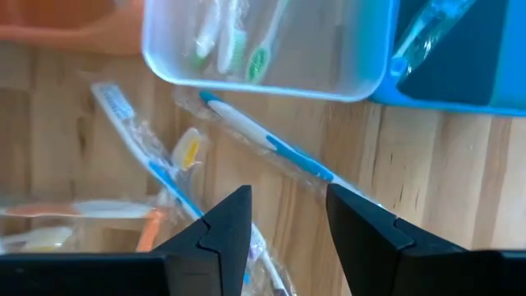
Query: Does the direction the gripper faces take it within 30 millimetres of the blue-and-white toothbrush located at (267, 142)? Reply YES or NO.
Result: YES
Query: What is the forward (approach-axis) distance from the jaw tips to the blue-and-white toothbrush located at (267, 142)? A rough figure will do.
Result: About 4 inches.
